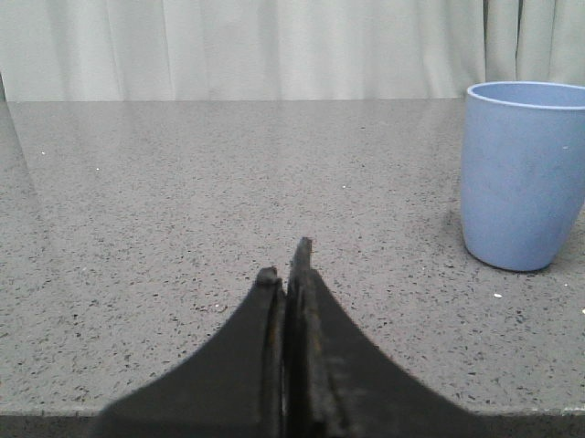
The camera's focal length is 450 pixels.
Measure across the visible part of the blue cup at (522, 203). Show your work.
Actual size ≈ 12.2 cm
Edges: (522, 81), (522, 270)
Size in the image = 270 - 81 = 189 px
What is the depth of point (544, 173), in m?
0.24
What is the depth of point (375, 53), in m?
0.74
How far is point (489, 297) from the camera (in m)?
0.26
